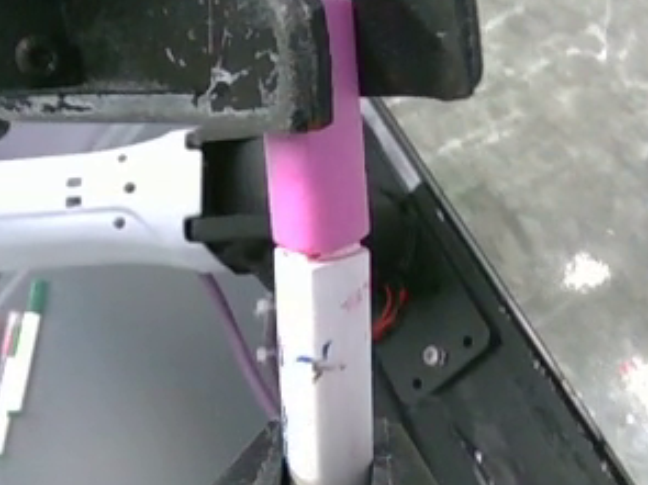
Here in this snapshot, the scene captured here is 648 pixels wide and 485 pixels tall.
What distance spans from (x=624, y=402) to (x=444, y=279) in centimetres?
12.5

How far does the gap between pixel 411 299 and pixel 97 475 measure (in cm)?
32.7

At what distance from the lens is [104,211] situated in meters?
0.434

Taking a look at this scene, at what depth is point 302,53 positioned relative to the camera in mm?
91

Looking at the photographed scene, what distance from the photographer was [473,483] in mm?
459

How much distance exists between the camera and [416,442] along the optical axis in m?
0.489

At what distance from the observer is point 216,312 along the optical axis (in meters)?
0.632

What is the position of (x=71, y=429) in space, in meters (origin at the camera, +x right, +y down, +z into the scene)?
(-0.210, 0.156, 0.716)

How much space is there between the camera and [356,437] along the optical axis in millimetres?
115

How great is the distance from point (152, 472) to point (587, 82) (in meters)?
0.411

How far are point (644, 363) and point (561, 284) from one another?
0.064 meters

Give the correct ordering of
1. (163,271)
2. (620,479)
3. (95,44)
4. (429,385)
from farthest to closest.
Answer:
(163,271), (429,385), (620,479), (95,44)

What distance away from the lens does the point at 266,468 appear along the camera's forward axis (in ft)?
0.372

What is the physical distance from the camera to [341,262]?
4.17 inches

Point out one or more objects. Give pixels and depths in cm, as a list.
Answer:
- white pen (328,380): 11.0 cm
- pink cap (315,183): 10.1 cm

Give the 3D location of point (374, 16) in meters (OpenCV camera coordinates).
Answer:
(0.006, -0.025, 0.097)

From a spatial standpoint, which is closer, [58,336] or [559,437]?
[559,437]

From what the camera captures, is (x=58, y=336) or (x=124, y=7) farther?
(x=58, y=336)
